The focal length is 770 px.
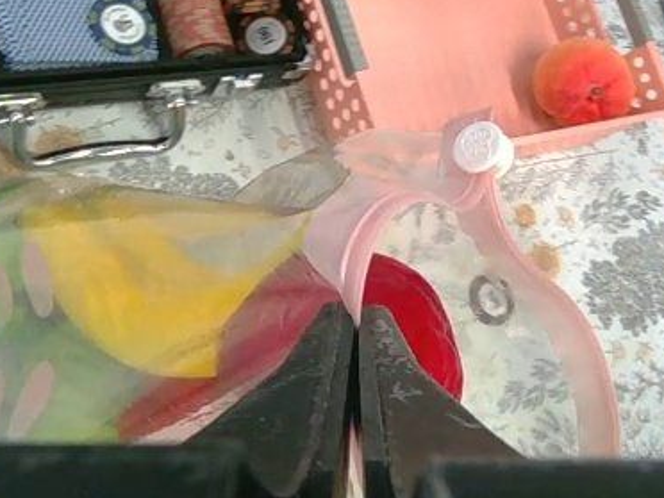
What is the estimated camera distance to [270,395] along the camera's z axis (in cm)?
9.7

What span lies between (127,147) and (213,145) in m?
0.059

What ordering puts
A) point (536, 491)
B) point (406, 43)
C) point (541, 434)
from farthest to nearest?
point (406, 43) → point (541, 434) → point (536, 491)

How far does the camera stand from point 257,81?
0.500m

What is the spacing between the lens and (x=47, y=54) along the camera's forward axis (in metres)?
0.448

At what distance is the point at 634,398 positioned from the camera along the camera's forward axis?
2.027 ft

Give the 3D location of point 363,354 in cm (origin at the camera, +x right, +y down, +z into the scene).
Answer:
(0.5, 1.6, 11.6)

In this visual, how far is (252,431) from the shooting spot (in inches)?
3.35

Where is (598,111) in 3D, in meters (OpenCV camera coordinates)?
(0.216, -0.111, 0.606)

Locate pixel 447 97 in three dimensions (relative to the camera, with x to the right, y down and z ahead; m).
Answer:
(0.093, -0.122, 0.610)

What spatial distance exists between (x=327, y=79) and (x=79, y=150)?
6.57 inches

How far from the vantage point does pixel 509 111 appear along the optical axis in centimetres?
63.7

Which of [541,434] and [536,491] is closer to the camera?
[536,491]

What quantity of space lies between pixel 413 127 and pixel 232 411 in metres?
0.514

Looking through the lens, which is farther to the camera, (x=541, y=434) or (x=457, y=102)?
(x=457, y=102)

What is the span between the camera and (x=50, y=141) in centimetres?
46.3

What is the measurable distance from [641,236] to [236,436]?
65.5 centimetres

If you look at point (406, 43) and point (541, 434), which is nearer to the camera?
point (541, 434)

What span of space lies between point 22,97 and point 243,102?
0.495ft

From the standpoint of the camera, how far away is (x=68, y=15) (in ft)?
1.509

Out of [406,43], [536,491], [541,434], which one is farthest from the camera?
[406,43]

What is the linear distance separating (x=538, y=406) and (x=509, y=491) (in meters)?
0.560

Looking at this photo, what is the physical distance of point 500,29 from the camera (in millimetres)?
660
